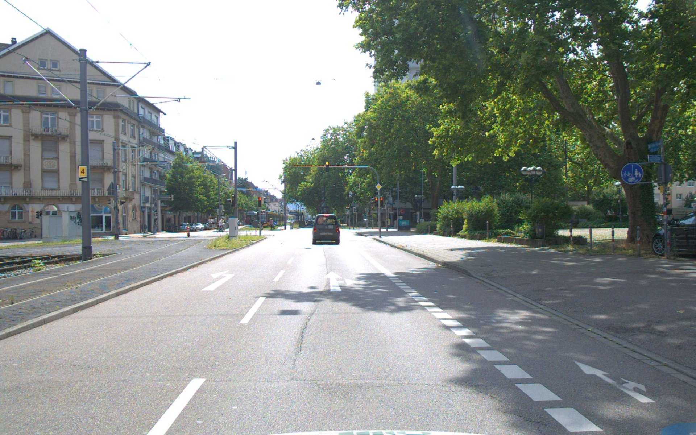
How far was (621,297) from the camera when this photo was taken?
410 inches

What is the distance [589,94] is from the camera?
2895 cm

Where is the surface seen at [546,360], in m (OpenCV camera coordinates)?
(2.08, 1.50, 6.30)

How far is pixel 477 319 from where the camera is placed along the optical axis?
890cm

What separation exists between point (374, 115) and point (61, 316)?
56323 mm

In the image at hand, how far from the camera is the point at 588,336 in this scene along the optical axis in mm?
7616

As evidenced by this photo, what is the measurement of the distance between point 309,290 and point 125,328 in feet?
16.8

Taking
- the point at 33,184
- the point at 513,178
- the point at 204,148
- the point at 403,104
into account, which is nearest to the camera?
the point at 204,148

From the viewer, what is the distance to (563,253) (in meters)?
21.1

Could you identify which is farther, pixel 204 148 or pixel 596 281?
pixel 204 148

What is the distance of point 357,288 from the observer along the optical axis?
13017 mm

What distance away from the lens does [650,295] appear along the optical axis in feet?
33.4

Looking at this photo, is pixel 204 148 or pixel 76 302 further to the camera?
pixel 204 148

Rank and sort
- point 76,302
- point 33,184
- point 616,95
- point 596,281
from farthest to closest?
point 33,184, point 616,95, point 596,281, point 76,302

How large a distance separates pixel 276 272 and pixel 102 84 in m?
66.8

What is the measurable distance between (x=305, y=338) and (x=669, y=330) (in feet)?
15.5

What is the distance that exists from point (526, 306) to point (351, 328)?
3.71m

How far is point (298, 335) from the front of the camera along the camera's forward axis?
7604 millimetres

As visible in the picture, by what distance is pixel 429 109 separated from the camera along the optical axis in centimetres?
5942

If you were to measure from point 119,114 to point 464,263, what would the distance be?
67.2 meters

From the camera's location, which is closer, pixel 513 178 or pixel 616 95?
pixel 616 95

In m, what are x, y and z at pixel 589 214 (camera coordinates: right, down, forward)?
(24.56, 0.00, 60.83)

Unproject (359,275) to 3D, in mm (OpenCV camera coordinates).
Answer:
(156, 1624, 16274)
